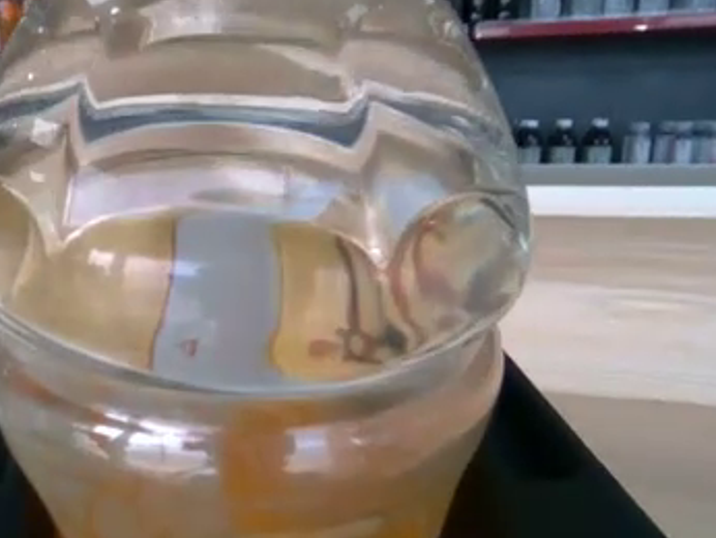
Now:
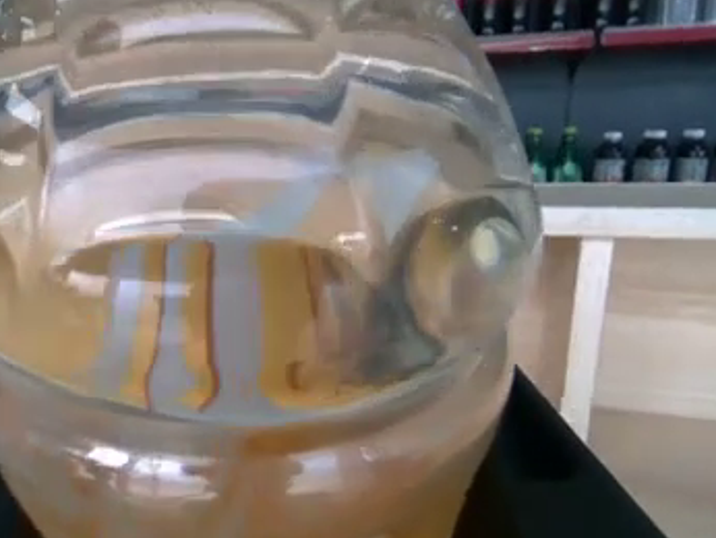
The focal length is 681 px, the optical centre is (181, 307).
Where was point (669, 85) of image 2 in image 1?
[545, 77]
